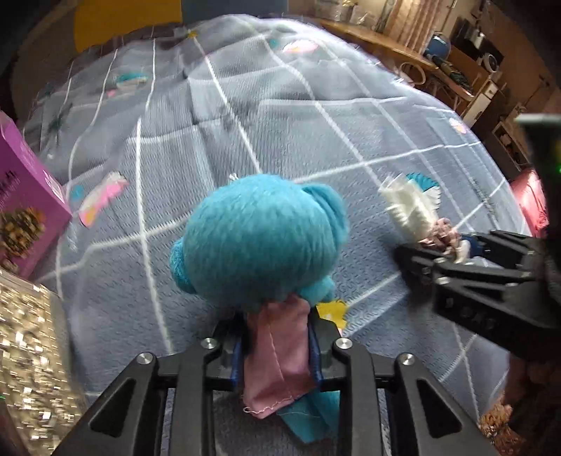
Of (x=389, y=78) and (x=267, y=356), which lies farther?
(x=389, y=78)

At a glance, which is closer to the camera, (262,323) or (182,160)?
(262,323)

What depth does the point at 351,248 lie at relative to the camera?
0.505ft

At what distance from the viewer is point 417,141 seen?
0.221 meters

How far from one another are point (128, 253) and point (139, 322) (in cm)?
5.2

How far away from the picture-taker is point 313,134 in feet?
0.644

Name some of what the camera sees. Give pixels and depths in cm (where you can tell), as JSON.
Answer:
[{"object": "pink cloth", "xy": [274, 368], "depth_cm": 8.1}, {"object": "blue plush toy", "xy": [259, 241], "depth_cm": 7.3}, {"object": "purple box", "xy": [21, 210]}]

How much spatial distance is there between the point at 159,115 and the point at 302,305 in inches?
9.44

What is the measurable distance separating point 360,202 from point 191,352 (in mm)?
164

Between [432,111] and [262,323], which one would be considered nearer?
[262,323]

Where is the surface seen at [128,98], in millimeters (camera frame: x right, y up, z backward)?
(-235, 233, -223)

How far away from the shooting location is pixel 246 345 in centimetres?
9.0

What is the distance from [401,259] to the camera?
147 mm

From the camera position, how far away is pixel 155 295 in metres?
0.125

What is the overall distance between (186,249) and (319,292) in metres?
0.062

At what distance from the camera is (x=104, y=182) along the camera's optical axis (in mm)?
149

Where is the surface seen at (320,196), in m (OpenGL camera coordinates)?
(0.018, 0.020, -0.087)

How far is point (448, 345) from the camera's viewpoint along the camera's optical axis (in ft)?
0.414
